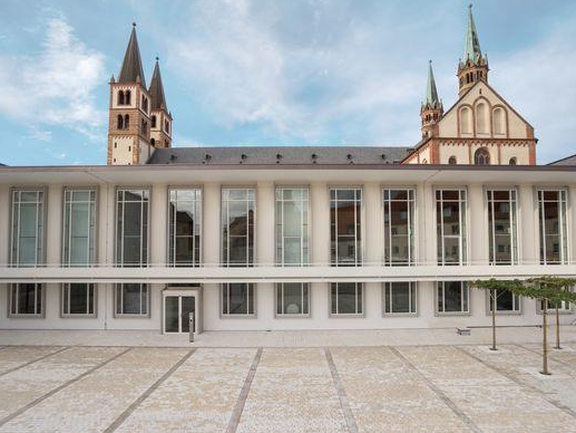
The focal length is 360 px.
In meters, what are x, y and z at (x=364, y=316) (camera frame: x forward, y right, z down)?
(17.32, 3.68, 4.76)

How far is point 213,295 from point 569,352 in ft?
48.2

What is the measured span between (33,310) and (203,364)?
10786 millimetres

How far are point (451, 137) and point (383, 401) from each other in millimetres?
34872

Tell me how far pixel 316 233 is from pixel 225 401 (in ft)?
31.6

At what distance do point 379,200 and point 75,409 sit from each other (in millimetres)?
14199

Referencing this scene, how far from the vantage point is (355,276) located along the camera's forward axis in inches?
648

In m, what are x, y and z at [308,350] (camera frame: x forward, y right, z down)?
(14.04, 0.78, 5.18)

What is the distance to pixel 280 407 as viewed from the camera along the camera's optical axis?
354 inches

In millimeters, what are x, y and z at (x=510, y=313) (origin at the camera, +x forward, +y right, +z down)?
(17574, 10862, 4697)

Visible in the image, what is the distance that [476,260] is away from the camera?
1773cm

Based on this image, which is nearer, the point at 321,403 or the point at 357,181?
the point at 321,403

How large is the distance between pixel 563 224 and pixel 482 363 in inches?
402

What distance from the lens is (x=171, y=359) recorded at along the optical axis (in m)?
13.0

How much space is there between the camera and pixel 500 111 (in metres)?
38.8

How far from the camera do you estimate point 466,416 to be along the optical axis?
27.5 ft

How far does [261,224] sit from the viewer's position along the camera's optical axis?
17.7 metres

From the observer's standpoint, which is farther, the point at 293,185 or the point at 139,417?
the point at 293,185

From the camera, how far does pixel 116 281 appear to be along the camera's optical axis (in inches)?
648

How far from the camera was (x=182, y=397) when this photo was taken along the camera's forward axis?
31.6ft

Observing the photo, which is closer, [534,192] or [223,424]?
[223,424]
